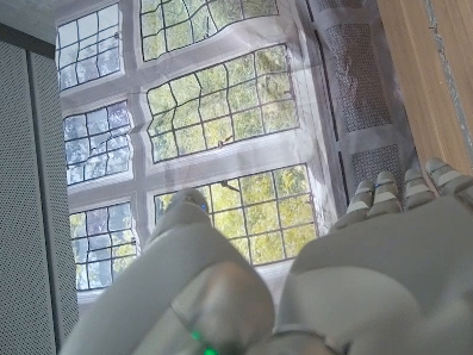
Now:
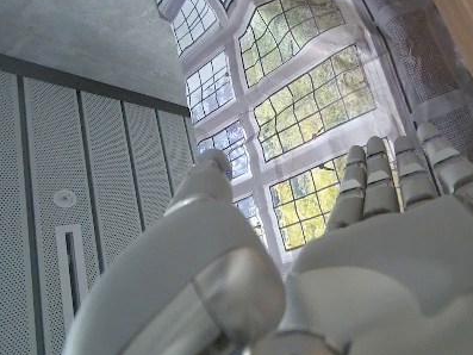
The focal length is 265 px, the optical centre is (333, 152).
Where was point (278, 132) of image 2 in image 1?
[175, 129]
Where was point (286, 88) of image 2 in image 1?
[193, 76]
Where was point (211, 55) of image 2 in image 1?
[98, 4]
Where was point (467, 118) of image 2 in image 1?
[395, 158]
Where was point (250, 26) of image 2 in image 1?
out of view
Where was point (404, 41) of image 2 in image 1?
[342, 55]
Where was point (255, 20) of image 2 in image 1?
out of view
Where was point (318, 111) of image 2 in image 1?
[230, 115]
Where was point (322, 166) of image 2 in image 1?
[224, 183]
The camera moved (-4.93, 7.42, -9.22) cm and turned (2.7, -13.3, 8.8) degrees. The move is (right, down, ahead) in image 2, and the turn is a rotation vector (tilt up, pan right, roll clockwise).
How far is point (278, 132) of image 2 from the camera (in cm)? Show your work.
In image 1: (175, 129)
Lens distortion: small
With the camera's turn undone = (175, 129) rotated by (-2.7, 13.3, -8.8) degrees = (249, 161)
Disparity in x = 249 - 278 = -29 px
Pixels from centre = 249 - 333 = -84 px
Depth = (focal length * move right - pixels from centre * move ahead) / disparity = (265 * (-4.93) - (-84) * (-9.22)) / (-29) = (-1306.45 - 774.48) / (-29) = -2080.93 / (-29) = 71.8 cm
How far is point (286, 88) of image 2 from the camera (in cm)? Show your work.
In image 1: (193, 76)
Lens distortion: small, but non-square pixels can throw off triangulation
Depth: about 71.8 cm
